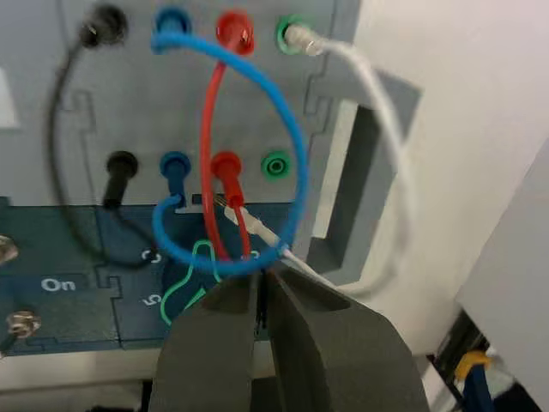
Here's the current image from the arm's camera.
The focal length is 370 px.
Looking from the camera, how much further away is the spot at pixel (447, 266) than the spot at pixel (129, 241)? Answer: 19.5 centimeters
Which one is more distant from the lens: the spot at pixel (51, 392) or the knob located at (178, 291)? Answer: The spot at pixel (51, 392)
Of the spot at pixel (200, 335) and the spot at pixel (343, 231), which has the smaller depth? Answer: The spot at pixel (200, 335)
quick q: the spot at pixel (243, 338) farther from cam than the spot at pixel (304, 263)? Answer: No
The spot at pixel (447, 266) and the knob located at (178, 291): distance? Answer: 28.3 centimeters
